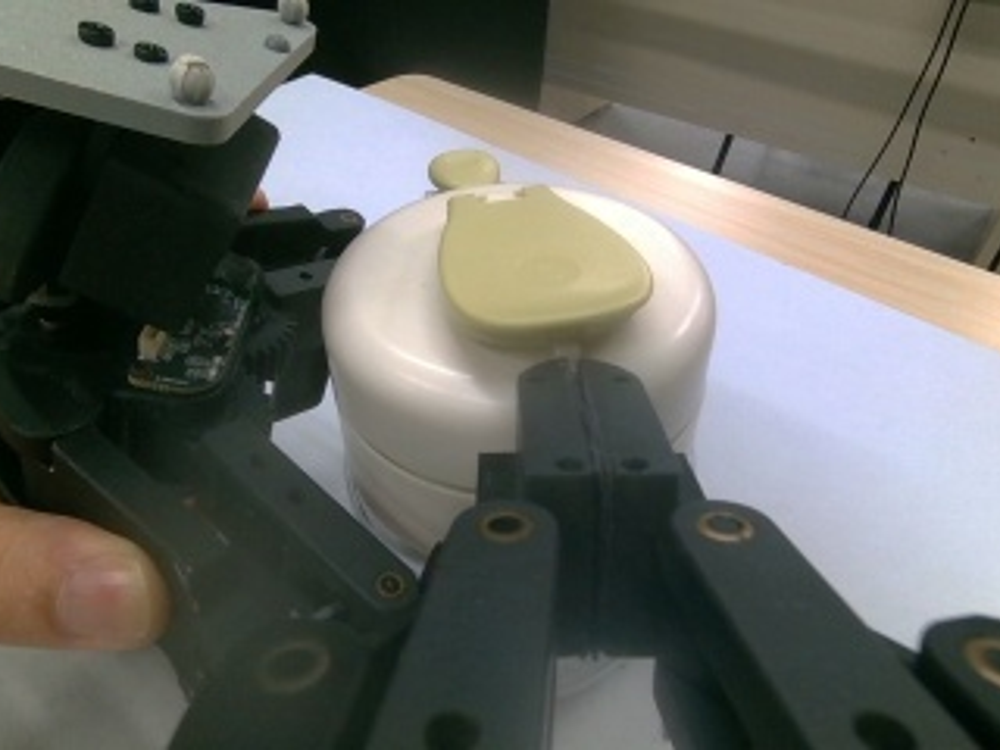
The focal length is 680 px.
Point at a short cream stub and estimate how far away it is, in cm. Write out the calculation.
Position in the image: (542, 273)
Edges: (442, 265), (645, 265)
Span in the image = 645 - 442 = 203 px
True span ~ 3.1 cm
Depth = focal length * true span / span in the image = 680 * 3.1 / 203 = 10.4 cm
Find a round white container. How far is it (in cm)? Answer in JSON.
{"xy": [423, 379], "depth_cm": 9.7}
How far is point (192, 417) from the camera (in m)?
0.120
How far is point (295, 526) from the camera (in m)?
0.109
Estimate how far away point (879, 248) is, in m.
0.393
